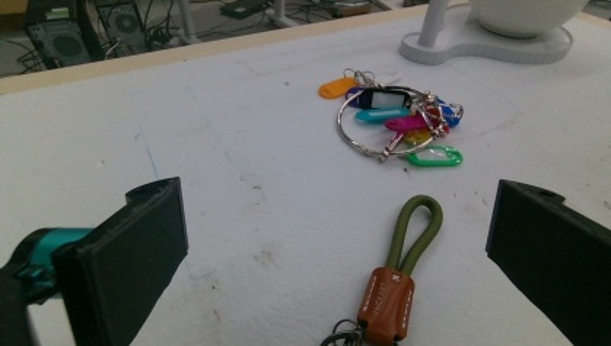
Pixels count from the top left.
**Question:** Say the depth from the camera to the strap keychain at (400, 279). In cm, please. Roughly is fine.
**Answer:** 17 cm or so.

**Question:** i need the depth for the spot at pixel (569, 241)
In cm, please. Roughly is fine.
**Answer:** It's 7 cm away.

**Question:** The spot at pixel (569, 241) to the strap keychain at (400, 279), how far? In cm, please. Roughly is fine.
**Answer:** About 10 cm.

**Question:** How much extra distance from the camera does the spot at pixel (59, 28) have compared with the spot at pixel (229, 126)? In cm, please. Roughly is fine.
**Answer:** The spot at pixel (59, 28) is 87 cm farther back.

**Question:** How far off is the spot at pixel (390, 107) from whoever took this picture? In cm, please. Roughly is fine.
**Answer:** I'd say 29 cm.

